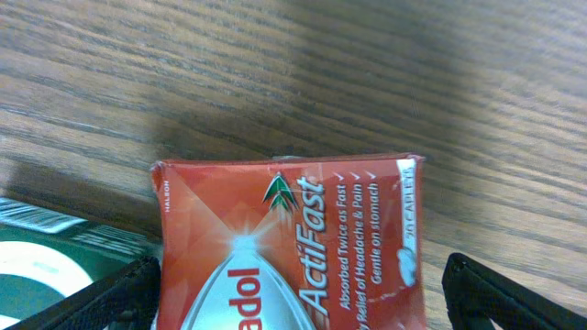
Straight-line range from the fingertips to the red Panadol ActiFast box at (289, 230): 1.7 centimetres.
